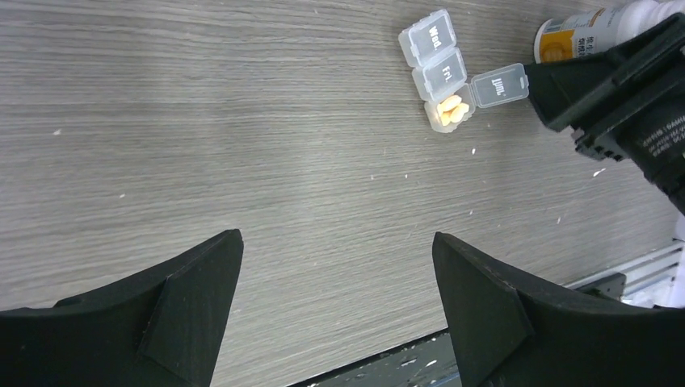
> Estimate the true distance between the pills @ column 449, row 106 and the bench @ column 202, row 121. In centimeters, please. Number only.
19
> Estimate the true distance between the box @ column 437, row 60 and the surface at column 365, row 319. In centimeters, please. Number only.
23
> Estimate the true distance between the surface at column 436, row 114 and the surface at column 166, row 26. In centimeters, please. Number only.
20
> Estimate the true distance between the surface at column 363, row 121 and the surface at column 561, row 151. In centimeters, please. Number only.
27
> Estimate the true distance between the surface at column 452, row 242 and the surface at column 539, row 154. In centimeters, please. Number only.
32
